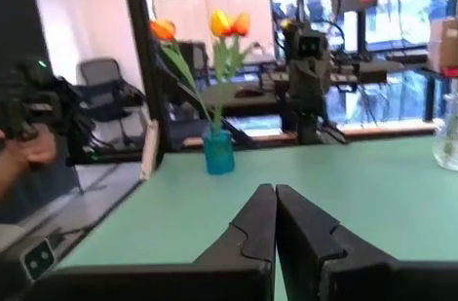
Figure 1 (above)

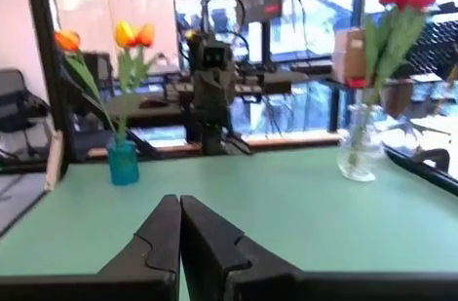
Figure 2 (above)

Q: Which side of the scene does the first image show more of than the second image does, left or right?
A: left
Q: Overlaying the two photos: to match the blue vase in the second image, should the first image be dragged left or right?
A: left
